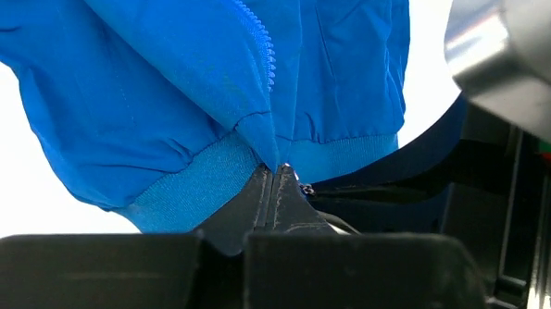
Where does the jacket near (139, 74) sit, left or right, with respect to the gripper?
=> Left
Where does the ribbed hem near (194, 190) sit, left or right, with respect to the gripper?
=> Left
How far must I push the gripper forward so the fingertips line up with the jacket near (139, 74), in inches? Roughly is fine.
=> Approximately 3 in
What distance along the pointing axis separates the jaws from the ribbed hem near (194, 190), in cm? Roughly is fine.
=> Approximately 2 cm
